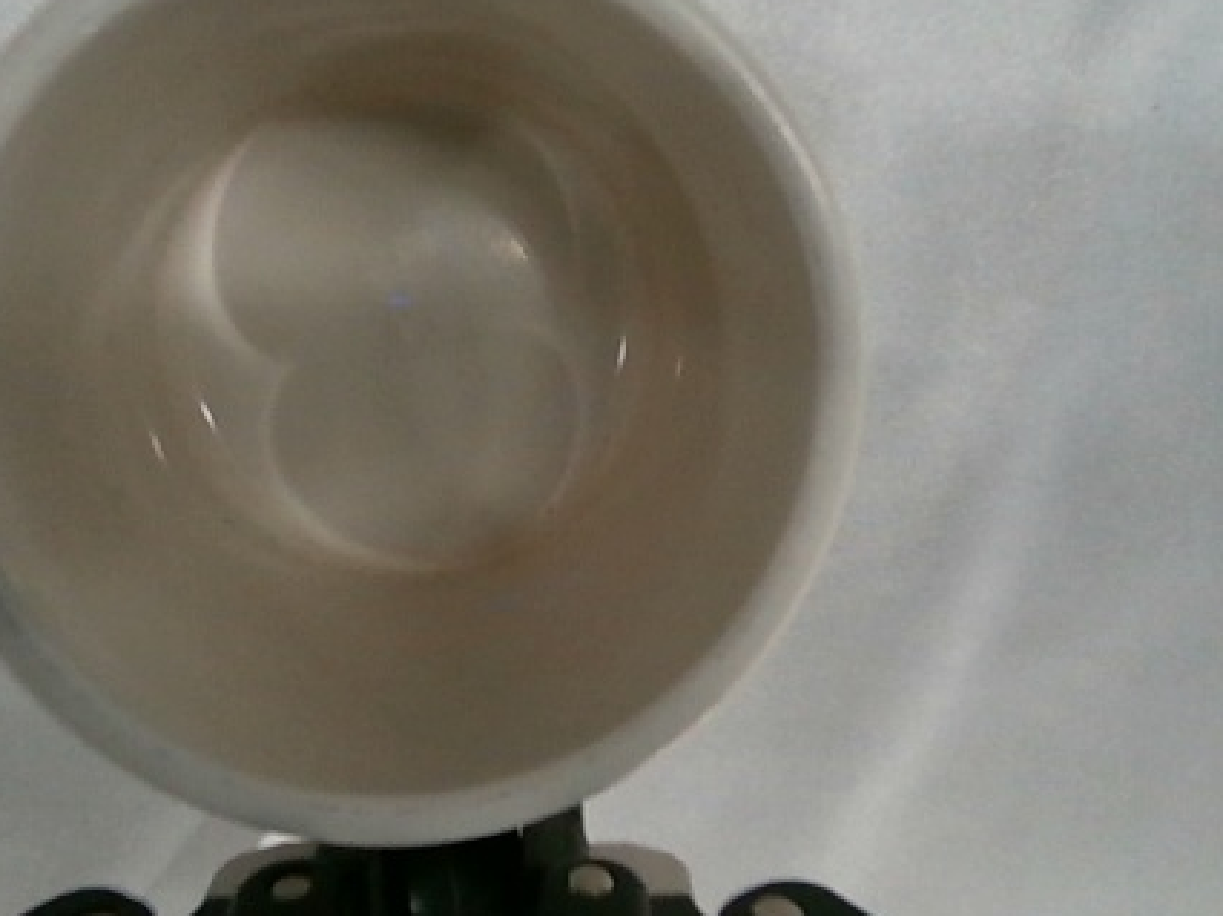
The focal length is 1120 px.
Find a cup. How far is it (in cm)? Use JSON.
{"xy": [377, 311], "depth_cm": 18.7}
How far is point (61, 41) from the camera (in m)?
0.175
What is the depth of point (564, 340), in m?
0.191
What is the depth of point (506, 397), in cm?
19.1
